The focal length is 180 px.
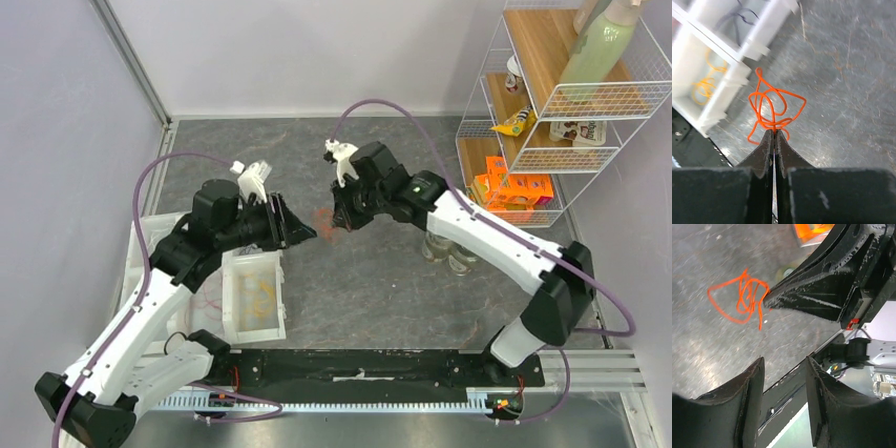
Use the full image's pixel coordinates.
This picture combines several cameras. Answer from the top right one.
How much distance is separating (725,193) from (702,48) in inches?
14.90

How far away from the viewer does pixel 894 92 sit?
0.299 meters

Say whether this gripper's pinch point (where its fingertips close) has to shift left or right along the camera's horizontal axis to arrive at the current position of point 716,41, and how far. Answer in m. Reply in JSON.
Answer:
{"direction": "left", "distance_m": 0.103}

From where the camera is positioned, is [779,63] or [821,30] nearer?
[821,30]

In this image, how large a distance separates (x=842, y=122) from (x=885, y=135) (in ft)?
0.233

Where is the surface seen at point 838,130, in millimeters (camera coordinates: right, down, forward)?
(98, 33, 330)

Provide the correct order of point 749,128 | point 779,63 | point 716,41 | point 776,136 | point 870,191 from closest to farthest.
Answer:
point 870,191
point 776,136
point 716,41
point 779,63
point 749,128

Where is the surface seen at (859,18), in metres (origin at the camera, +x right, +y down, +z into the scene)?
(0.123, -0.154, 0.303)

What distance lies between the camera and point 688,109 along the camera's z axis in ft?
1.246

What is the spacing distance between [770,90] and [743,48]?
0.319 ft

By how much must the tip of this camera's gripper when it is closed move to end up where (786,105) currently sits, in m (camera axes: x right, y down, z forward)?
(0.013, -0.030, 0.199)

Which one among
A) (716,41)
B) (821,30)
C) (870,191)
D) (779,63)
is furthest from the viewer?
(779,63)

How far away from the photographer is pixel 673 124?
0.420m

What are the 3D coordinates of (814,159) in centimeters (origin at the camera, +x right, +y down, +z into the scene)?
(5.7, 8.9, 34.7)

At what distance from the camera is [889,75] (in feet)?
0.981

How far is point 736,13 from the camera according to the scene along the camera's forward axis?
35.1 centimetres

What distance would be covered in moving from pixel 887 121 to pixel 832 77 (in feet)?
0.384

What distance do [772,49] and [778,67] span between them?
0.121 ft

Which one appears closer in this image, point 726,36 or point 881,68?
point 881,68

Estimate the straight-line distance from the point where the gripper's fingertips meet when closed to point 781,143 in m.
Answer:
0.042

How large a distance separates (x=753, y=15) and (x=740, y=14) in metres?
0.027

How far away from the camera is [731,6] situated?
33.4 centimetres

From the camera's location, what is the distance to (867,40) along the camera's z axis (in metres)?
0.303

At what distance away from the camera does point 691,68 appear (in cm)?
36.3

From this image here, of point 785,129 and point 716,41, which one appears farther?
point 785,129

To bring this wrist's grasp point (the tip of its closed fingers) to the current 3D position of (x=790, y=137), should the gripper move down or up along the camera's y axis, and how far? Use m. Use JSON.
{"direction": "down", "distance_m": 0.030}

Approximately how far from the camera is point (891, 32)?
29.2 cm
